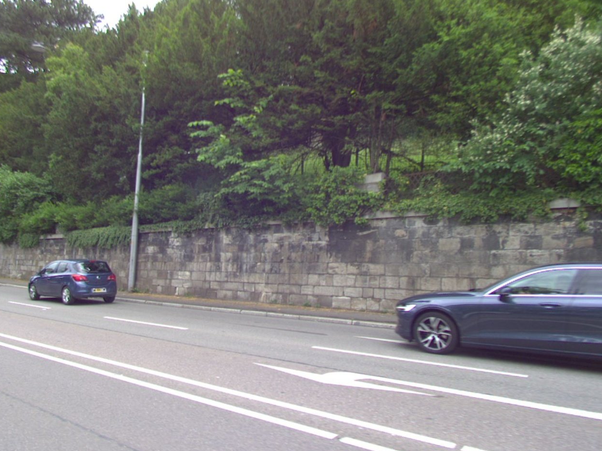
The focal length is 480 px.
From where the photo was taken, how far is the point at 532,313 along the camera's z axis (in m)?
7.02

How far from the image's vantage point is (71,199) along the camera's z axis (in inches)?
970

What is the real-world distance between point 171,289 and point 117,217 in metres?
5.67

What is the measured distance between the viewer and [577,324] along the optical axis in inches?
266

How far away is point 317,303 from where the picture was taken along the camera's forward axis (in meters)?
13.2

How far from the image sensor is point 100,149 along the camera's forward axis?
1943 centimetres

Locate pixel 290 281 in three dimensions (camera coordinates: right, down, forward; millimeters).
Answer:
(-315, 1584, 13803)

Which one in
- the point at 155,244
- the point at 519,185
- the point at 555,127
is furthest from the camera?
the point at 155,244

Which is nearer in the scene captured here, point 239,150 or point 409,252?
point 409,252

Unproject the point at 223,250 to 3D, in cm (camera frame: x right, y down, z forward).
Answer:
(-256, 79, 1544)

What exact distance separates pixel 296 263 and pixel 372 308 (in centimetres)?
259

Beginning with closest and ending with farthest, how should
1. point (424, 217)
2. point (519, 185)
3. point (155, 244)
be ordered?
point (519, 185), point (424, 217), point (155, 244)

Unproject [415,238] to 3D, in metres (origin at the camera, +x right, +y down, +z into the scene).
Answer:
(2.69, 0.31, 11.97)

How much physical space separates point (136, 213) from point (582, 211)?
46.3 ft

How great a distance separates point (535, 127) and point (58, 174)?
2217 cm

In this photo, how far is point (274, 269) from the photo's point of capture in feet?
46.4

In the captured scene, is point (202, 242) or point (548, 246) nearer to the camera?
point (548, 246)

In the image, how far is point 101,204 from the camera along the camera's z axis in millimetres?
19066

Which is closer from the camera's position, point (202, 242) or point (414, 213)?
point (414, 213)

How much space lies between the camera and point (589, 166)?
9.95 m

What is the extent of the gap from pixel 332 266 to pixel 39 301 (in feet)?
34.7

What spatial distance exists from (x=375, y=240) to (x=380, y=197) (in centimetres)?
105

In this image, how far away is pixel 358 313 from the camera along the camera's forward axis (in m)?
12.1
